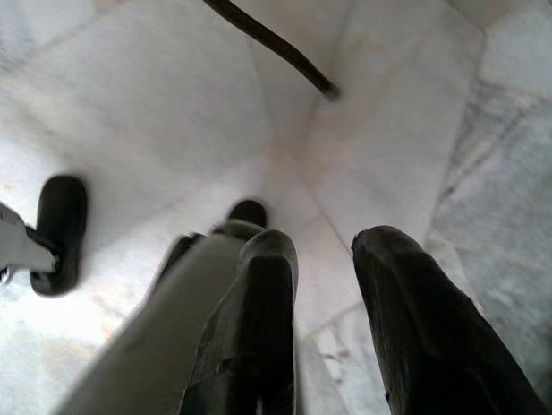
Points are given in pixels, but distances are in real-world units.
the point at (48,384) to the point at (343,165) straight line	63.4 centimeters
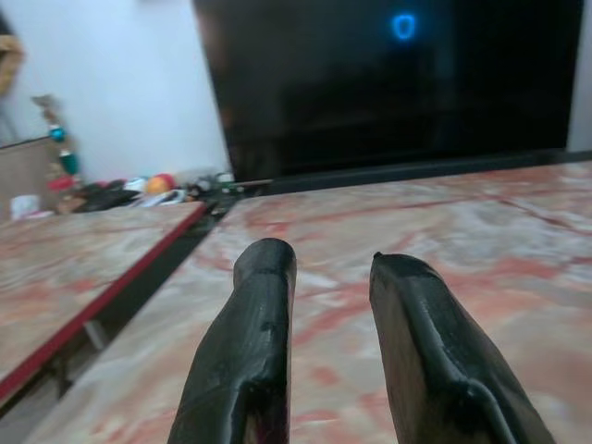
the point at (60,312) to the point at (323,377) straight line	40.3 centimeters
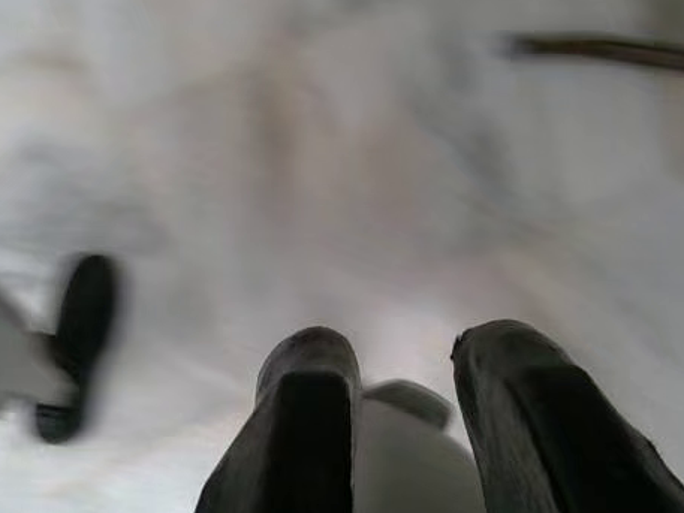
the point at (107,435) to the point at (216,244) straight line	23.0 centimeters
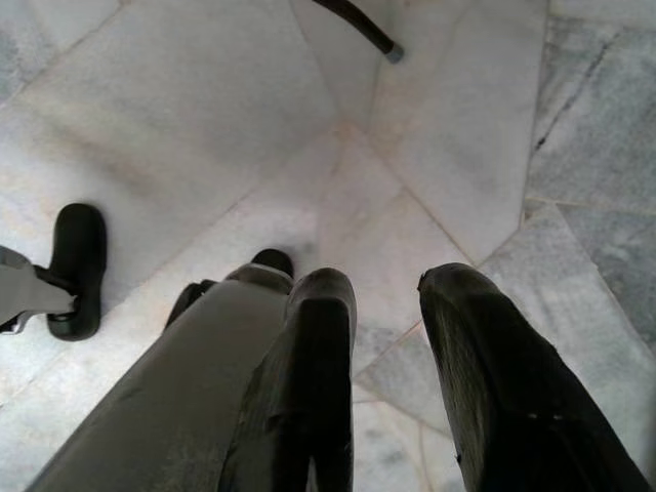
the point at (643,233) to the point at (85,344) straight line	90.7 centimeters
